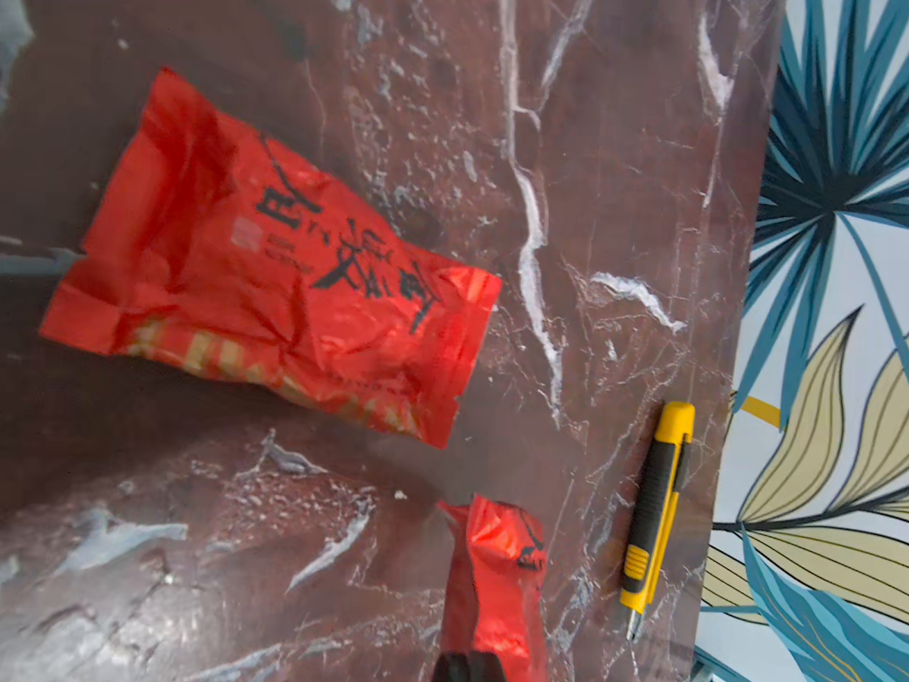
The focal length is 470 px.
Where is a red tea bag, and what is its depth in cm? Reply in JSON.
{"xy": [246, 274], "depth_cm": 10.0}
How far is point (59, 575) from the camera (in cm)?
10.7
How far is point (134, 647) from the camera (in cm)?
12.0
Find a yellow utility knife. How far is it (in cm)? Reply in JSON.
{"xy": [667, 456], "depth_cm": 31.0}
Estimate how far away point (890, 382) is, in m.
0.40
